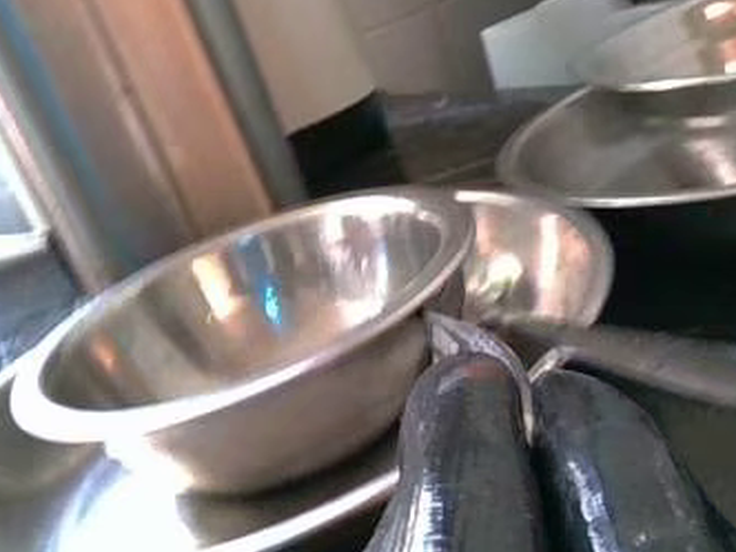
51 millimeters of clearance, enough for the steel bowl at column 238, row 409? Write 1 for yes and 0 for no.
0
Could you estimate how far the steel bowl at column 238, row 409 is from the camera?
175 millimeters
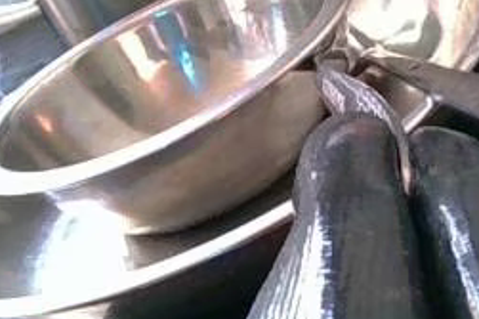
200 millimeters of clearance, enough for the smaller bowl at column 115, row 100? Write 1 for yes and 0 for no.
1
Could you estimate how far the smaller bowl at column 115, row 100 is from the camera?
248 millimeters
